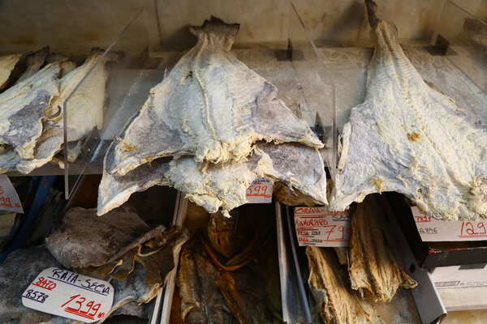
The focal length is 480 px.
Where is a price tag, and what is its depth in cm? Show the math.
Pixel: (322, 227)
Opposite edges: (295, 223), (351, 232)
Apparent span = sqrt((351 - 295)^2 + (232 - 223)^2) = 57 px
Physical span: about 12.2 cm
Depth = focal length * physical span / apparent span = 480 * 12.2 / 57 = 102.7 cm
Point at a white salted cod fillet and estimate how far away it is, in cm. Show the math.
Pixel: (219, 177)
Opposite edges: (99, 187), (323, 169)
Apparent span = sqrt((323 - 99)^2 + (187 - 169)^2) = 225 px
Physical span: about 37.6 cm
Depth = focal length * physical span / apparent span = 480 * 37.6 / 225 = 80.2 cm
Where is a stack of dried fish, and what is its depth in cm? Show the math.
Pixel: (212, 133)
Opposite edges: (109, 147), (306, 123)
Apparent span = sqrt((306 - 109)^2 + (147 - 123)^2) = 198 px
Physical span: about 34.6 cm
Depth = focal length * physical span / apparent span = 480 * 34.6 / 198 = 83.9 cm
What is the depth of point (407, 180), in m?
0.831
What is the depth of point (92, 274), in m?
0.962
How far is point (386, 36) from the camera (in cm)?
113.2
